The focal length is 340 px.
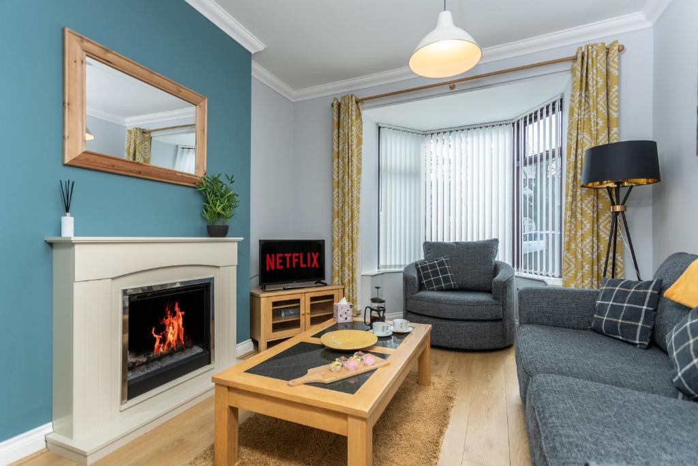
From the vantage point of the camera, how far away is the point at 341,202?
3.75 m

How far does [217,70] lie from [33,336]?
83.1 inches

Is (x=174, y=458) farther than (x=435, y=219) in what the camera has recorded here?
No

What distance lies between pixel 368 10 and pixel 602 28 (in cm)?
191

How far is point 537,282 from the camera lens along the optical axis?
3.60 metres

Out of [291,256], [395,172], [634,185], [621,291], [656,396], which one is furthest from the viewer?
[395,172]

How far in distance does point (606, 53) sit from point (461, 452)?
10.1 ft

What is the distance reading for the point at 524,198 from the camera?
3.93 metres

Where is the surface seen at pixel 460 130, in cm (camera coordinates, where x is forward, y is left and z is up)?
(435, -143, 131)

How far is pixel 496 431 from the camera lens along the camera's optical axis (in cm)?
175

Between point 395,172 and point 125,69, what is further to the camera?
point 395,172

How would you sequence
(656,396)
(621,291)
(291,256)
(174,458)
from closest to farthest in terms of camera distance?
(656,396)
(174,458)
(621,291)
(291,256)

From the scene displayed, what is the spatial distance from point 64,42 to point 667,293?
3177 mm

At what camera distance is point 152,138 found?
2.15 metres

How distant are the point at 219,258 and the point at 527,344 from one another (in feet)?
6.67

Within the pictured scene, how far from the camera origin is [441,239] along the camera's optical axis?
4438 millimetres

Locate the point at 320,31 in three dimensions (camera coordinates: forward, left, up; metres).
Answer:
(2.87, 0.24, 1.71)

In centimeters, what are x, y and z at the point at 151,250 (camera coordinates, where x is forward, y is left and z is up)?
(197, 114, -10)

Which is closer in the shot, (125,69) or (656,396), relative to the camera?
(656,396)

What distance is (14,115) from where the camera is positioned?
153 centimetres

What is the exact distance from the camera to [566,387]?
49.3 inches

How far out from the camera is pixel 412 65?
6.81 feet

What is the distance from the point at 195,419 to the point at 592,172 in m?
2.95
